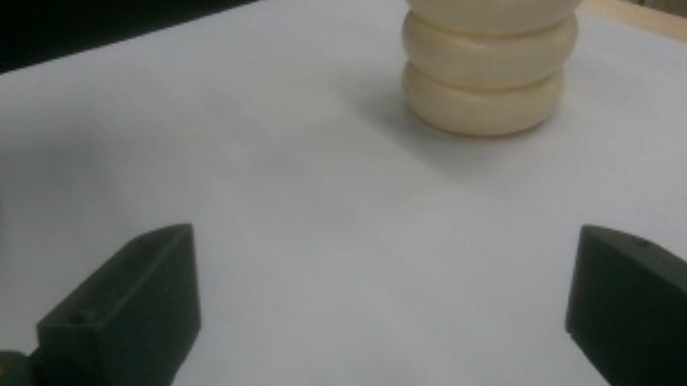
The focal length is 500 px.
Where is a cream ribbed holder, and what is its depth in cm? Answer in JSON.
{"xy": [489, 21], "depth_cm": 25.4}
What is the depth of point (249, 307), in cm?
22.8
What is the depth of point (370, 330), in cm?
21.4
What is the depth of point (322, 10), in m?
0.48
